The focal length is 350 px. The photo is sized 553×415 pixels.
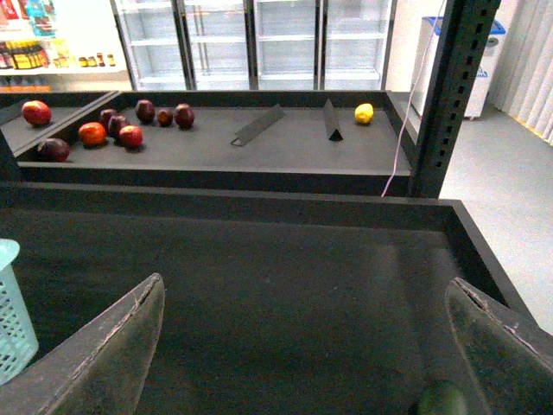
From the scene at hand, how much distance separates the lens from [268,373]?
1.642ft

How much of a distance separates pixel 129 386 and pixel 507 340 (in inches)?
3.48

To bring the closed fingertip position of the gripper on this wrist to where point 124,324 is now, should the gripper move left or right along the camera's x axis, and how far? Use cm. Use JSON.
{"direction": "left", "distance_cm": 4.2}

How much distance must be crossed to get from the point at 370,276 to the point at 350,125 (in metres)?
0.83

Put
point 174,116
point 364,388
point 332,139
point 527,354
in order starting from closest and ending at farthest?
point 527,354, point 364,388, point 332,139, point 174,116

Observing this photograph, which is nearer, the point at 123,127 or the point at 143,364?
the point at 143,364

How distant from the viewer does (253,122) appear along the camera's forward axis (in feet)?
4.37

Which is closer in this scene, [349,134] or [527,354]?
[527,354]

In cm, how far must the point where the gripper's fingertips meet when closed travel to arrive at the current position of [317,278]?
57.1

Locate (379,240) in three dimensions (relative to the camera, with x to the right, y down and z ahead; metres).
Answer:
(0.224, 0.064, 0.749)

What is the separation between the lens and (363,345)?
0.54 m

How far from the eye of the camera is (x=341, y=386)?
481mm

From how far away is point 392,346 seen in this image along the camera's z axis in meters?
0.54

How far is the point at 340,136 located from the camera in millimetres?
1233

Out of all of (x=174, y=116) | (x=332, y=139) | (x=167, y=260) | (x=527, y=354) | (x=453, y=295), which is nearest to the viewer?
(x=527, y=354)

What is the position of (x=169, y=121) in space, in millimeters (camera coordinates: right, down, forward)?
(-441, -371, 1413)

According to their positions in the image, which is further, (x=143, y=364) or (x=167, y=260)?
(x=167, y=260)

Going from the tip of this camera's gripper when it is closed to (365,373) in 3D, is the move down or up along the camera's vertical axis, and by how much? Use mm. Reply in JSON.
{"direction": "down", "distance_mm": 214}

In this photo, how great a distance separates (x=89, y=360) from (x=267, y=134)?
1261mm

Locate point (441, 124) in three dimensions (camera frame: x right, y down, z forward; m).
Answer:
(0.325, -0.172, 0.674)

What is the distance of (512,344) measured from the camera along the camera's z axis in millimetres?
75

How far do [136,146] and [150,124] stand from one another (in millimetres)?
243

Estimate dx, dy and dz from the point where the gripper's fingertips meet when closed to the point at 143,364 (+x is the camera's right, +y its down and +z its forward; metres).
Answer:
(-0.041, 0.015, -0.016)

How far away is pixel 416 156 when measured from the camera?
771mm

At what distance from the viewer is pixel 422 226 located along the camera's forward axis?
0.77 metres

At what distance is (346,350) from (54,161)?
108.1 cm

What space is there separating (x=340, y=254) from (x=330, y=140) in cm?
62.1
